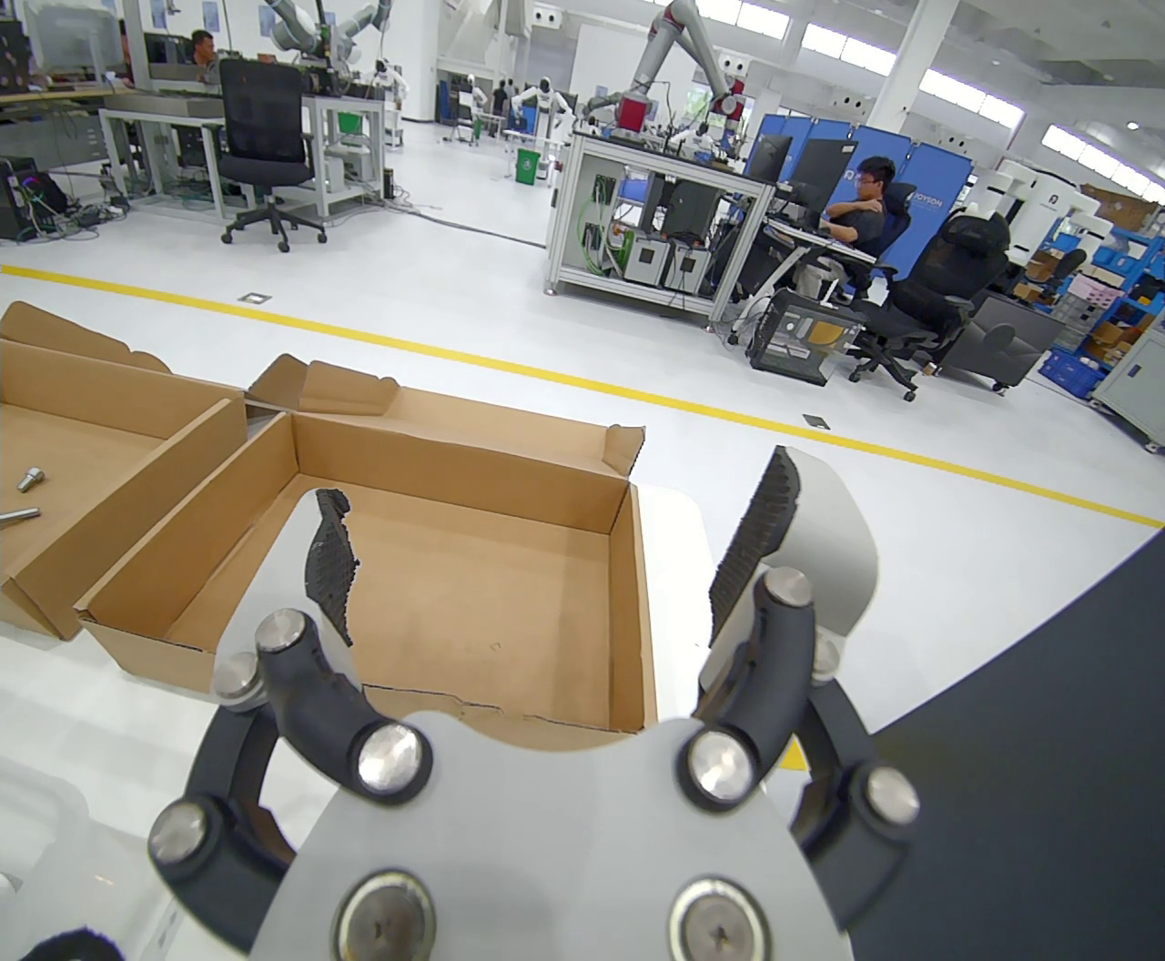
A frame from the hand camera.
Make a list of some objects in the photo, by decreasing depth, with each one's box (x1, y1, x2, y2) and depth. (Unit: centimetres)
1. green trash bin: [515, 148, 540, 186]; 519.0 cm
2. blue partition panel: [882, 144, 972, 276]; 423.7 cm
3. black computer monitor: [745, 134, 793, 184]; 276.7 cm
4. black office chair: [849, 214, 1010, 401]; 252.1 cm
5. black office chair: [218, 58, 327, 253]; 236.1 cm
6. black computer monitor: [789, 139, 858, 215]; 223.5 cm
7. open cardboard box: [77, 413, 654, 749]; 35.5 cm
8. metal bolt: [764, 567, 812, 607]; 8.2 cm
9. metal bolt: [255, 608, 306, 652]; 7.7 cm
10. metal bolt: [211, 652, 258, 700]; 7.4 cm
11. metal bolt: [866, 766, 920, 826]; 6.0 cm
12. metal bolt: [147, 801, 208, 865]; 5.6 cm
13. metal bolt: [357, 723, 422, 794]; 5.5 cm
14. metal bolt: [688, 731, 755, 803]; 5.4 cm
15. metal bolt: [336, 872, 435, 961]; 4.4 cm
16. metal bolt: [668, 878, 768, 961]; 4.4 cm

